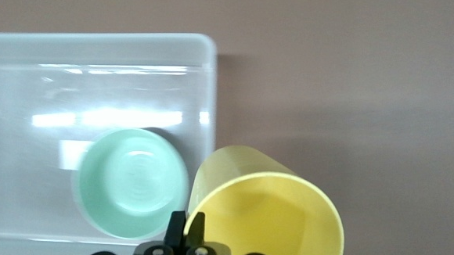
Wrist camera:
To fit around the mint-green bowl, the fingers should spread 12.5 cm.
From the camera's viewpoint, the closer of the mint-green bowl and the yellow cup is the yellow cup.
The real-world distance between the mint-green bowl @ x=131, y=185 and the yellow cup @ x=260, y=207 is approximately 19.7 cm.
